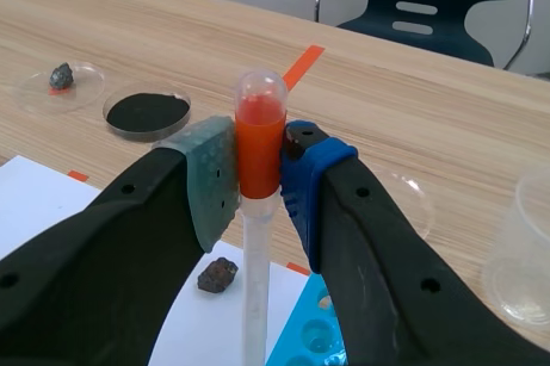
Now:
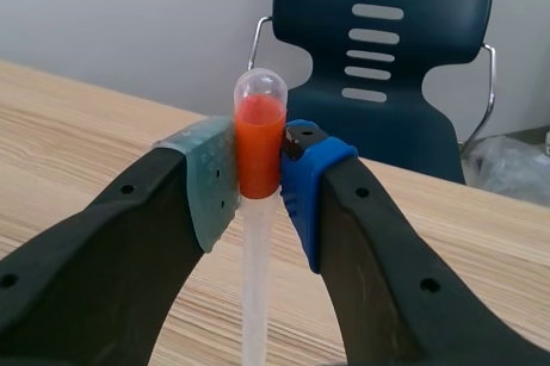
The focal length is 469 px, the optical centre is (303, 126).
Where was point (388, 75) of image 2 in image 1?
[435, 10]
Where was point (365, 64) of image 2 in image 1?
[415, 0]
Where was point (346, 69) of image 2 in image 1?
[397, 4]
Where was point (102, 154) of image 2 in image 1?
[245, 43]
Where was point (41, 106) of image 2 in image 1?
[189, 12]
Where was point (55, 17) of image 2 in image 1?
out of view
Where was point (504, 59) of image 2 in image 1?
[539, 1]
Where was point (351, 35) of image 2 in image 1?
out of view
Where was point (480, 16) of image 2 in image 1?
out of view
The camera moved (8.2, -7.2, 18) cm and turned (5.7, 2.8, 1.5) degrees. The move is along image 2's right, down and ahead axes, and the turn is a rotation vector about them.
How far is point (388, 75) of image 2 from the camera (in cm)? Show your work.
Match in image 1: (435, 10)
Lens distortion: small
With the camera's turn undone = (435, 10) rotated by (-5.7, -2.8, -1.5) degrees = (406, 57)
Shift in x = 406 - 388 = 18 px
Pixels from centre = 406 - 303 = 103 px
Depth = (focal length × move right - pixels from centre × move ahead) / shift = (469 × 8.2 - 103 × 18) / 18 = (3845.8 - 1854) / 18 = 1991.8 / 18 = 110.7 cm
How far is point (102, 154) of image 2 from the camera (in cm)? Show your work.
Match in image 1: (245, 43)
Lens distortion: small
With the camera's turn undone = (245, 43) rotated by (-5.7, -2.8, -1.5) degrees = (221, 92)
Shift in x = 221 - 102 = 119 px
Pixels from centre = 221 - 303 = -82 px
Depth = (focal length × move right - pixels from centre × move ahead) / shift = (469 × 8.2 - (-82) × 18) / 119 = (3845.8 - (-1476)) / 119 = 5321.8 / 119 = 44.7 cm
